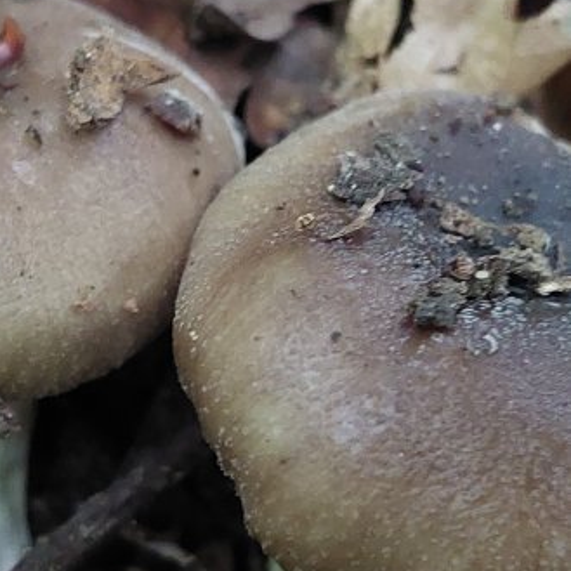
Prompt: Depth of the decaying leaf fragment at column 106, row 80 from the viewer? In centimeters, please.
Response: 18.4 cm.

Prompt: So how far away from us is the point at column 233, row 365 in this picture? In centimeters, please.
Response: 16.6 cm.

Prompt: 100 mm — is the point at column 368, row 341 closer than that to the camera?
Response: No.

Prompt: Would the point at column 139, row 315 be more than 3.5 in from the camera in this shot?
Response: Yes.

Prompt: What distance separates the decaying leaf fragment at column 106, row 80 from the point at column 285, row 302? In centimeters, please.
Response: 3.5 cm.

